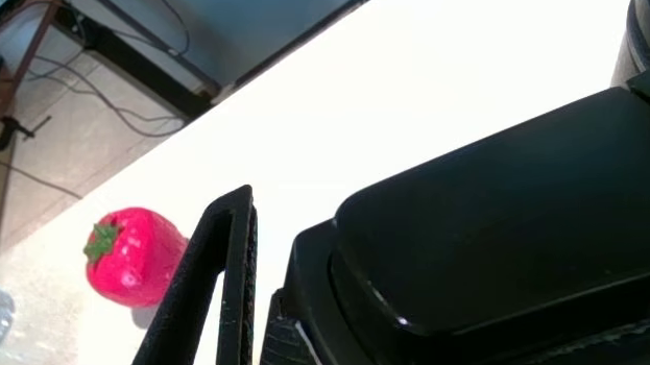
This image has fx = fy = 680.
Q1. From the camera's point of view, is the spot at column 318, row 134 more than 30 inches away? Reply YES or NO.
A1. NO

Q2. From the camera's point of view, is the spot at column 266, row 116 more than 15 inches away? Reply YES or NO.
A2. YES

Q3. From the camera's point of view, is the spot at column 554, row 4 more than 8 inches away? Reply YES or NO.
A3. YES

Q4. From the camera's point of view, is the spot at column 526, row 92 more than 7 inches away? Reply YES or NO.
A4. YES

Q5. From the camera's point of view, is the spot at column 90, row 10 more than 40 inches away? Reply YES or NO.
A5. YES

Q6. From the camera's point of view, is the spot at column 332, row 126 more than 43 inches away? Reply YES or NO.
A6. NO

